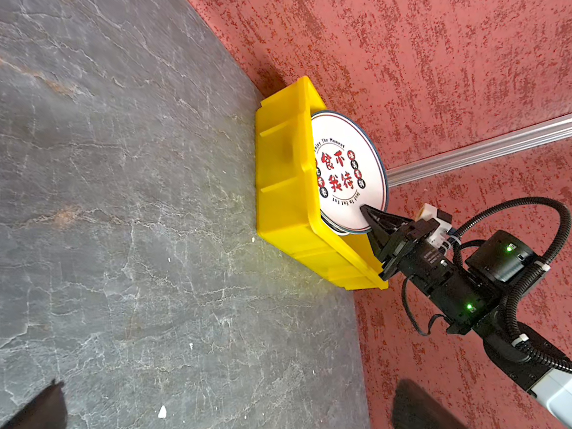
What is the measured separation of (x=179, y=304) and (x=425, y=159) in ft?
2.608

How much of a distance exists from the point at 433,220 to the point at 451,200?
1.355 ft

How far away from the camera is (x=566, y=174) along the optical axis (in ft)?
2.682

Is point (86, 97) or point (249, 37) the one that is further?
point (249, 37)

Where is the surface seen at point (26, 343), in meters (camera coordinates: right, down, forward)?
(-0.160, 0.075, 0.184)

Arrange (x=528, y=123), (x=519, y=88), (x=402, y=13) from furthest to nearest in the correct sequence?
(x=528, y=123) → (x=519, y=88) → (x=402, y=13)

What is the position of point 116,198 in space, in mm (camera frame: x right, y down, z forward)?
(-147, -13, 268)

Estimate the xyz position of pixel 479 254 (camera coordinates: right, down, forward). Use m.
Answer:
(0.251, 0.049, 0.496)

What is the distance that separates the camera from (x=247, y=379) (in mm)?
381

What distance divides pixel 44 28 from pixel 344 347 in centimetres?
67.2

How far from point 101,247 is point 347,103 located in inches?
23.13

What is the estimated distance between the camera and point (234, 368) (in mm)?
367

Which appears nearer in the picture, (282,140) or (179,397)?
(179,397)

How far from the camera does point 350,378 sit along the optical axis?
0.693 meters

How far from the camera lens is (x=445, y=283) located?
497 mm

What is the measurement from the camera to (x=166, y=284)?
0.983 feet

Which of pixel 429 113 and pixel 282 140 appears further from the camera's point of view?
pixel 429 113

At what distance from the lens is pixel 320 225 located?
0.433m

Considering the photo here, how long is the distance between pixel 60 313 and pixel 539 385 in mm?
492

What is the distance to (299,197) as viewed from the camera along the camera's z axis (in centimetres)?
45.5

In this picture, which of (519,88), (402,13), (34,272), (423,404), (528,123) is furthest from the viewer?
(528,123)

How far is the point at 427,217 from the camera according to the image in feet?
1.936

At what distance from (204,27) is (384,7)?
0.274 meters
